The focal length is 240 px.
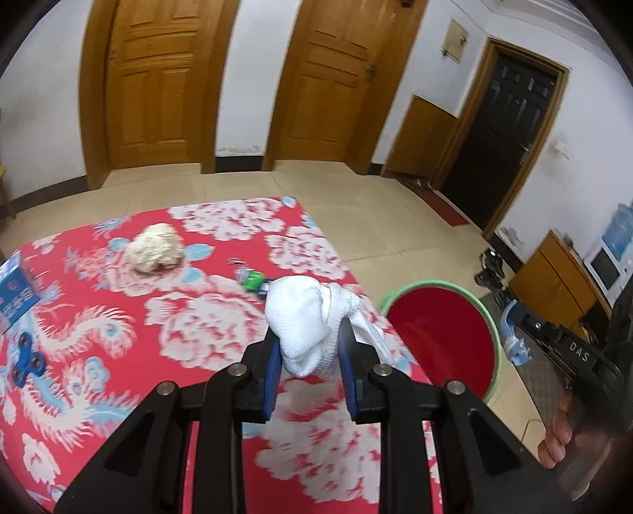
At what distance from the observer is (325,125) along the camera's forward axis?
1.85 metres

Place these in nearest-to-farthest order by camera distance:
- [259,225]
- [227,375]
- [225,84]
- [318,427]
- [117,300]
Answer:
[227,375] < [318,427] < [117,300] < [259,225] < [225,84]

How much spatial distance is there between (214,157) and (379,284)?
52.48 inches

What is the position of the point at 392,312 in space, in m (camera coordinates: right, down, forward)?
(0.136, 0.089, 0.399)

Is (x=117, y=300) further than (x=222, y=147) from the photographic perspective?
No

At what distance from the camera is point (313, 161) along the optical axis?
6.730ft

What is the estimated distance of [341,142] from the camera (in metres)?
2.05

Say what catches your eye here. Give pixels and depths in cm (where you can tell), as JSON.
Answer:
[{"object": "blue box", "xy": [14, 292]}, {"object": "white crumpled cloth wad", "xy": [301, 320], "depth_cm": 10.7}, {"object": "red flowered cloth", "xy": [198, 316], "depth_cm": 23.0}, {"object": "blue fidget spinner", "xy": [28, 358]}, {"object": "beige paper ball", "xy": [154, 252], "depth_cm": 23.1}]

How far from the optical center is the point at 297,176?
5.787 ft

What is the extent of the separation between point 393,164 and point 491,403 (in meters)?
2.12

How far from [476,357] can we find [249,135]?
1.69 m

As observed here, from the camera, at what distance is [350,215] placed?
5.025 ft

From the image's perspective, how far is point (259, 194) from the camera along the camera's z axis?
4.790 feet

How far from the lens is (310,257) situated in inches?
13.18

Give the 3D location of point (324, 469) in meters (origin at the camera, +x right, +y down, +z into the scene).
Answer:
(0.009, 0.177, 0.150)

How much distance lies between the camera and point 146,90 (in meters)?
1.05

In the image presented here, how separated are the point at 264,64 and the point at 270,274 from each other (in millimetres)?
1502

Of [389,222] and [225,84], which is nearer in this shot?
[225,84]
